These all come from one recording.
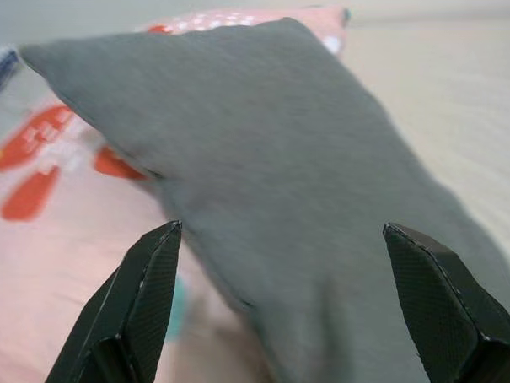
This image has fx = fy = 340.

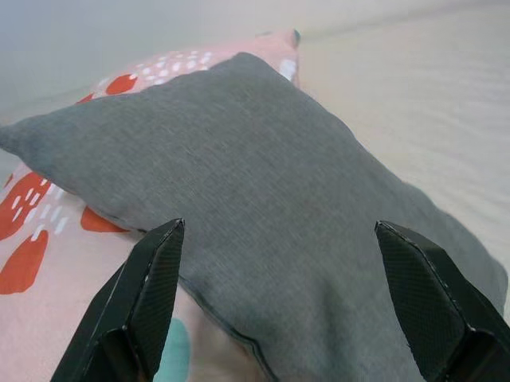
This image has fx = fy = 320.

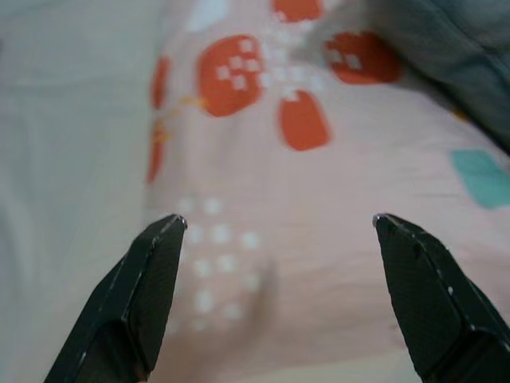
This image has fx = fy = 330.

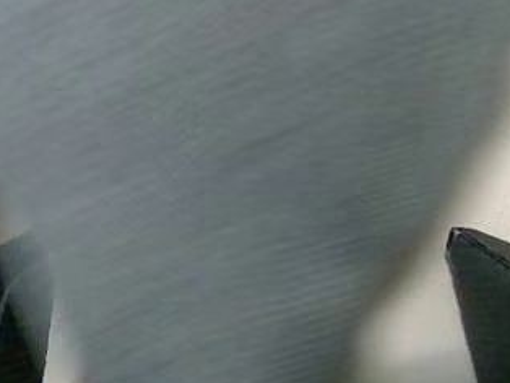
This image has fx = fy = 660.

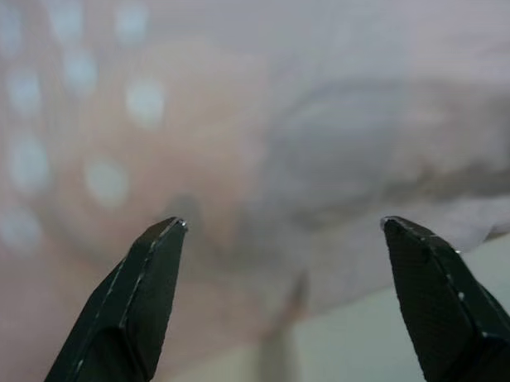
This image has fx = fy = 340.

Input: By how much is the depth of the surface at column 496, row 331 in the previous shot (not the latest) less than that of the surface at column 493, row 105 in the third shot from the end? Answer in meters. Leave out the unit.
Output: 0.146
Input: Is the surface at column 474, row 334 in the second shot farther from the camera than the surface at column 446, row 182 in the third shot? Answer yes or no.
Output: No.
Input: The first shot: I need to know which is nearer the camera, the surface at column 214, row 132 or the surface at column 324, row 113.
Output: surface at column 214, row 132
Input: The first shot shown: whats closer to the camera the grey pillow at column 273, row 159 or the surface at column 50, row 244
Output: grey pillow at column 273, row 159
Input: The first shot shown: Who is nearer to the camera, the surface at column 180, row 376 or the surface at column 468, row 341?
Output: surface at column 468, row 341
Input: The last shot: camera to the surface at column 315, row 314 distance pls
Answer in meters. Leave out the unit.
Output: 0.167
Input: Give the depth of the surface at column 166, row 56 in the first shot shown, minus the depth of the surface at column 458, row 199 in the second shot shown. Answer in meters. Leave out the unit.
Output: -0.203
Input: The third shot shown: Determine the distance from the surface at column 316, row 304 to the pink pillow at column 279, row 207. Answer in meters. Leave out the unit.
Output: 0.073
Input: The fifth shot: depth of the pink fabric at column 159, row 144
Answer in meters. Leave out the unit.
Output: 0.111
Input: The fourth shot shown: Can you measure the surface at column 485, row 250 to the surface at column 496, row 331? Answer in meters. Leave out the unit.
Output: 0.013
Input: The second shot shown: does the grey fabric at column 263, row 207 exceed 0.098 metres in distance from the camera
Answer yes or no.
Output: Yes.
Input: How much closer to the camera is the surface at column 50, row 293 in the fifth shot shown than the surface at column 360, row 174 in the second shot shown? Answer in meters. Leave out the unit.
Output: 0.151
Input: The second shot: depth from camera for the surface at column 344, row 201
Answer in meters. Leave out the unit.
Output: 0.242
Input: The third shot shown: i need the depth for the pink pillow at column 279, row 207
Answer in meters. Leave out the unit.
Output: 0.235
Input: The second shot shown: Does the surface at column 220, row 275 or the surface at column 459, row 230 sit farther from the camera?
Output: surface at column 459, row 230
